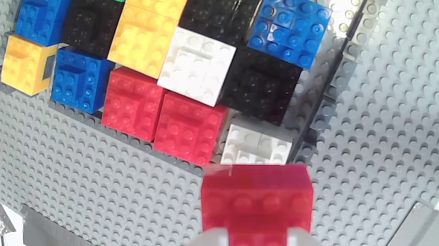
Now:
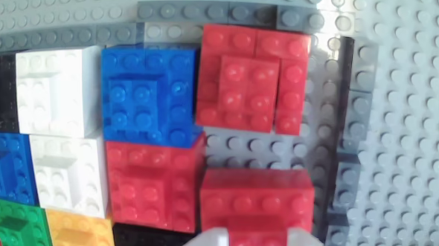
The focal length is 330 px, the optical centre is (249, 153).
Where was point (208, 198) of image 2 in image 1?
moved
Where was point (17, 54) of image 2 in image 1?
out of view
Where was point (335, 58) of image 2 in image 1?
out of view
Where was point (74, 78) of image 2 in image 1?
out of view
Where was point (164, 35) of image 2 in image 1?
out of view
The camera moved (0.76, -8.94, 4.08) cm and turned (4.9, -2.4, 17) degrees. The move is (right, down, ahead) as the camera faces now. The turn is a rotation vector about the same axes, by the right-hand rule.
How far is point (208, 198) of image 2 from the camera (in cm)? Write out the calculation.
Match in image 1: it moved, so can't triangulate
Depth ≈ 10.8 cm
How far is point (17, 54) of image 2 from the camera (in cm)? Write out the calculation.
Match in image 1: out of view, so can't triangulate
Depth ≈ 11.1 cm
